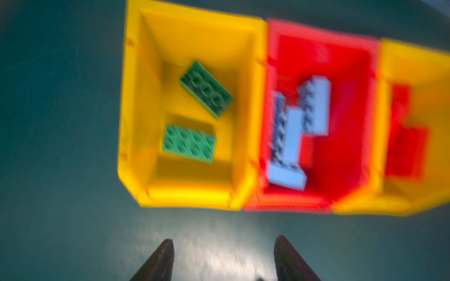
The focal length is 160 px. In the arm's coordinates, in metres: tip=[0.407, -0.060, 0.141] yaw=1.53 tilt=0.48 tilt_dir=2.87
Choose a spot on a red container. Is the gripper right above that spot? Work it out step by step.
Red container: pixel (308, 51)
Going straight down, the gripper lands at: (212, 194)
Offset right in the picture: about 0.107 m
Offset up in the picture: about 0.152 m
Picture right, in the arm's axes = (cos(yaw), sin(yaw)) = (cos(1.53), sin(1.53)) = (0.041, 0.999)
Picture up, in the arm's axes = (-sin(yaw), cos(yaw)) = (-0.999, 0.041)
Move = offset right * picture right + offset up * picture up = 0.107 * (0.041, 0.999) + 0.152 * (-0.999, 0.041) = (-0.147, 0.113) m
New position = tip + move = (0.407, -0.060) + (-0.147, 0.113) = (0.260, 0.053) m
Distance to move = sqrt((-0.147)^2 + 0.113^2) = 0.185 m
Lined up (within 0.02 m)? 0.185 >= 0.02, so no
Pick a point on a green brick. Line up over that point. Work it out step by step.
Green brick: pixel (199, 83)
Going straight down, the gripper lands at: (212, 194)
Offset right in the picture: about -0.015 m
Offset up in the picture: about 0.129 m
Picture right, in the arm's axes = (cos(yaw), sin(yaw)) = (cos(1.53), sin(1.53)) = (0.041, 0.999)
Picture up, in the arm's axes = (-sin(yaw), cos(yaw)) = (-0.999, 0.041)
Move = offset right * picture right + offset up * picture up = -0.015 * (0.041, 0.999) + 0.129 * (-0.999, 0.041) = (-0.129, -0.010) m
New position = tip + move = (0.407, -0.060) + (-0.129, -0.010) = (0.278, -0.070) m
Distance to move = sqrt((-0.129)^2 + (-0.010)^2) = 0.129 m
Lined up already (within 0.02 m)? 0.129 >= 0.02, so no
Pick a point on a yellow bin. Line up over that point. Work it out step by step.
Yellow bin: pixel (172, 34)
Going straight down, the gripper lands at: (212, 194)
Offset right in the picture: about -0.042 m
Offset up in the picture: about 0.161 m
Picture right, in the arm's axes = (cos(yaw), sin(yaw)) = (cos(1.53), sin(1.53)) = (0.041, 0.999)
Picture up, in the arm's axes = (-sin(yaw), cos(yaw)) = (-0.999, 0.041)
Move = offset right * picture right + offset up * picture up = -0.042 * (0.041, 0.999) + 0.161 * (-0.999, 0.041) = (-0.163, -0.035) m
New position = tip + move = (0.407, -0.060) + (-0.163, -0.035) = (0.244, -0.095) m
Distance to move = sqrt((-0.163)^2 + (-0.035)^2) = 0.167 m
Lined up already (within 0.02 m)? 0.167 >= 0.02, so no
